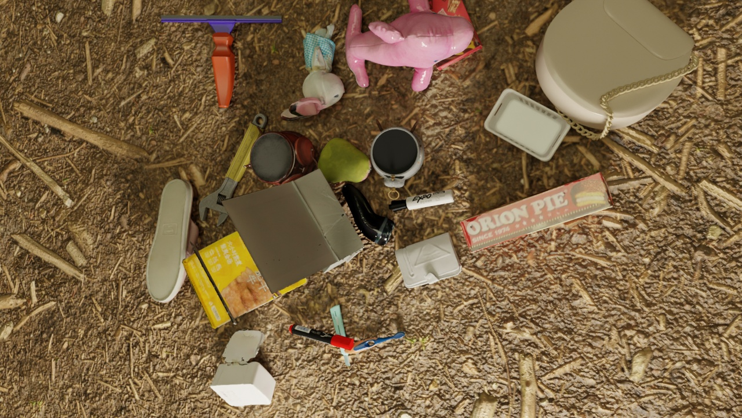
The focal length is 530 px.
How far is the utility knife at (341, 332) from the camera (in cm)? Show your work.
Opposite edges: (334, 305), (347, 366)
Physical size across the line of sight ≈ 12.7 cm
Size in pixels = sqrt((347 - 334)^2 + (366 - 305)^2) = 62 px
Distance from the camera = focal length * physical size / size in pixels = 530 * 12.7 / 62 = 108.6 cm
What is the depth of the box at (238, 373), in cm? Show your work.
Opposite edges: (242, 330), (242, 406)
Physical size across the line of sight ≈ 16.3 cm
Size in pixels = 406 - 330 = 76 px
Distance from the camera = focal length * physical size / size in pixels = 530 * 16.3 / 76 = 113.7 cm
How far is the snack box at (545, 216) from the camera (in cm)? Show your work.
Opposite edges: (464, 236), (608, 189)
Physical size across the line of sight ≈ 25.7 cm
Size in pixels = sqrt((608 - 464)^2 + (236 - 189)^2) = 151 px
Distance from the camera = focal length * physical size / size in pixels = 530 * 25.7 / 151 = 90.2 cm
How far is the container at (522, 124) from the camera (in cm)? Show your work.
Opposite edges: (493, 106), (561, 143)
Physical size across the line of sight ≈ 13.4 cm
Size in pixels = sqrt((561 - 493)^2 + (143 - 106)^2) = 77 px
Distance from the camera = focal length * physical size / size in pixels = 530 * 13.4 / 77 = 92.2 cm
